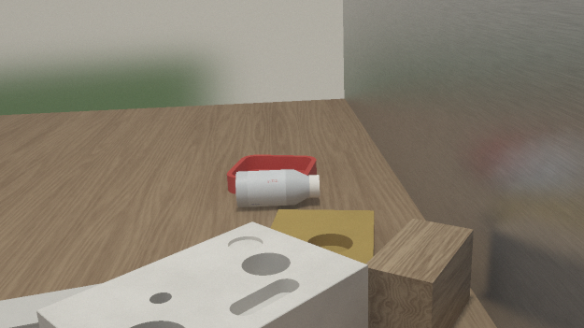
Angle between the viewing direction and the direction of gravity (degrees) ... 73
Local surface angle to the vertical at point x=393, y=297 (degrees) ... 0
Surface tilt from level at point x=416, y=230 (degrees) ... 0
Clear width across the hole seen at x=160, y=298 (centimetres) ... 1.5
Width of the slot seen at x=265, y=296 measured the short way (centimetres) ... 2.0
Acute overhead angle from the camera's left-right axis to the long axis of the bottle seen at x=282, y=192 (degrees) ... 0
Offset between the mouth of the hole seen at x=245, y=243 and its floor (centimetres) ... 0.3
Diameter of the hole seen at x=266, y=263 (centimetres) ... 3.8
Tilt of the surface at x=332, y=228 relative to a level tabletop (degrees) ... 0
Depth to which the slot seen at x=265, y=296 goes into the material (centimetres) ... 1.1
